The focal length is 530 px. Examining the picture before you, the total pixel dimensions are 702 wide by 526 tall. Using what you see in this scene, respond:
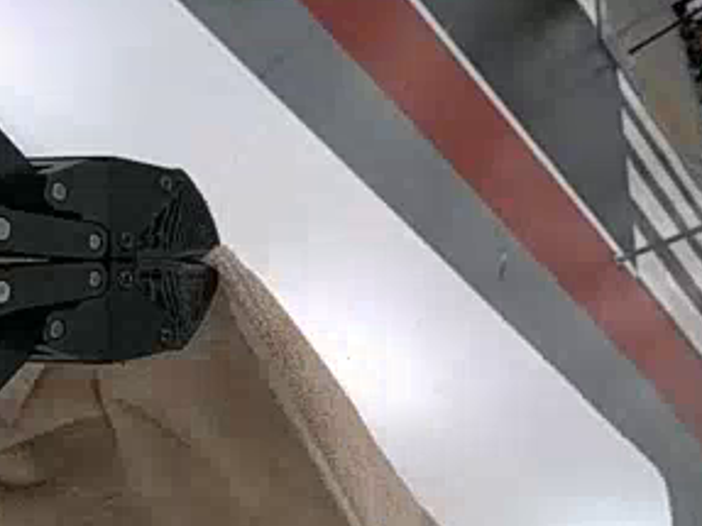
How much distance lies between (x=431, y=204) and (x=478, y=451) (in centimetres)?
167.8

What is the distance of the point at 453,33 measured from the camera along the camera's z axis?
2.95 metres

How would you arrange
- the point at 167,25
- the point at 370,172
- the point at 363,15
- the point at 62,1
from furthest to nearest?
the point at 363,15 > the point at 370,172 > the point at 167,25 > the point at 62,1

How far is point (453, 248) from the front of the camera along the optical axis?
2.10 metres

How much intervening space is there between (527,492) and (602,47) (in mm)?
6209

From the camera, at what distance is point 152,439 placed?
30.5 cm

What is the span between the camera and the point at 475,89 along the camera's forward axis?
286.1 cm

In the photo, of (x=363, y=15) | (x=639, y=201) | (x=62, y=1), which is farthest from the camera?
(x=639, y=201)

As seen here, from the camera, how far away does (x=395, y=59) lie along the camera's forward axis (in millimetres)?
2388

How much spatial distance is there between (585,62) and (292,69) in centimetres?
394.0

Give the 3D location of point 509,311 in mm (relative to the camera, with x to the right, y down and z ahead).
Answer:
(676, 208, 2201)

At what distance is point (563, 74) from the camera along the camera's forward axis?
4.11 m

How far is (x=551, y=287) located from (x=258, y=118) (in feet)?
7.72

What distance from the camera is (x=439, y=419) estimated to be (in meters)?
0.49

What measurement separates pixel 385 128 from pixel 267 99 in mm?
1666

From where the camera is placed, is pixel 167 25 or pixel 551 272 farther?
pixel 551 272

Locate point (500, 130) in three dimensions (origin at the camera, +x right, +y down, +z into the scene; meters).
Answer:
(0.829, -0.733, 2.870)

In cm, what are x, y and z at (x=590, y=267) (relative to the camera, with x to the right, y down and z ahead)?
(140.9, 2.9, 299.9)

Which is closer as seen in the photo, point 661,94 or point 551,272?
point 551,272

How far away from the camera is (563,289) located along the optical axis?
263.7 centimetres

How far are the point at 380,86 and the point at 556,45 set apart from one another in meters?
2.88

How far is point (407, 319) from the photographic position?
1.693 ft

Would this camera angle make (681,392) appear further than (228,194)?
Yes
